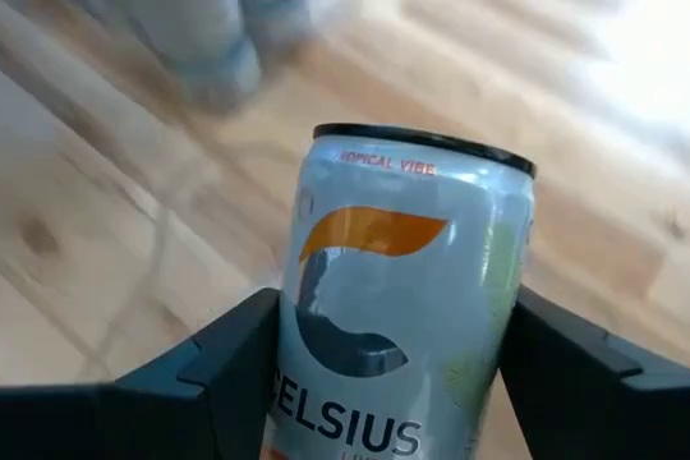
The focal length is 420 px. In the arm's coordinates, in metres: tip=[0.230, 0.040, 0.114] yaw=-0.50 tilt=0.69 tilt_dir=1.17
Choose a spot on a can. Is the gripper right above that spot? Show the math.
Can: pixel (412, 221)
Spot straight below the gripper: (389, 301)
Error right in the picture ≈ 0.004 m
Error up in the picture ≈ 0.009 m
Picture right, in the arm's axes = (cos(yaw), sin(yaw)) = (cos(-0.50), sin(-0.50)) = (0.878, -0.479)
Picture up, in the arm's axes = (-sin(yaw), cos(yaw)) = (0.479, 0.878)
Move = error right · picture right + error up · picture up = 0.004 · (0.878, -0.479) + 0.009 · (0.479, 0.878) = (0.008, 0.006) m
New position = tip + move = (0.230, 0.040) + (0.008, 0.006) = (0.238, 0.046) m
Length of the move = √(0.008² + 0.006²) = 0.010 m
Lined up (within 0.02 m)? 0.010 < 0.02, so yes
